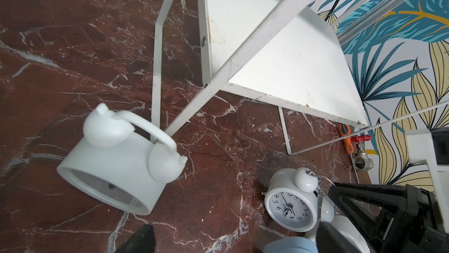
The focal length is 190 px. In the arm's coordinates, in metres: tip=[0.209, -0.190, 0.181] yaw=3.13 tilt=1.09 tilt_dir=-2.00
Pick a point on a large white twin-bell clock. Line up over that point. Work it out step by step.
Large white twin-bell clock: at (114, 174)
Going straight down, the gripper lands at: (142, 228)
Error right in the image ~ -0.049 m
Error up in the image ~ 0.035 m
Image right, in the arm's axes = (cos(yaw), sin(yaw)) = (cos(3.13), sin(3.13)) = (-1.000, 0.012)
Image up, in the arm's axes = (-sin(yaw), cos(yaw)) = (-0.012, -1.000)
Move = error right * image right + error up * image up = -0.049 * (-1.000, 0.012) + 0.035 * (-0.012, -1.000) = (0.049, -0.036) m
Target = tip + move = (0.209, -0.190) + (0.049, -0.036) = (0.258, -0.226) m
Length of the move = sqrt(0.049**2 + (-0.036)**2) = 0.061 m
Lined up to begin with (within 0.02 m)? 0.061 >= 0.02, so no
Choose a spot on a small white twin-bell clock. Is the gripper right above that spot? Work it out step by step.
Small white twin-bell clock: at (287, 208)
Going straight down, the gripper lands at: (142, 228)
Error right in the image ~ 0.209 m
Error up in the image ~ 0.027 m
Image right, in the arm's axes = (cos(yaw), sin(yaw)) = (cos(3.13), sin(3.13)) = (-1.000, 0.012)
Image up, in the arm's axes = (-sin(yaw), cos(yaw)) = (-0.012, -1.000)
Move = error right * image right + error up * image up = 0.209 * (-1.000, 0.012) + 0.027 * (-0.012, -1.000) = (-0.209, -0.024) m
Target = tip + move = (0.209, -0.190) + (-0.209, -0.024) = (0.000, -0.214) m
Length of the move = sqrt((-0.209)**2 + (-0.024)**2) = 0.210 m
Lined up (within 0.02 m)? 0.210 >= 0.02, so no
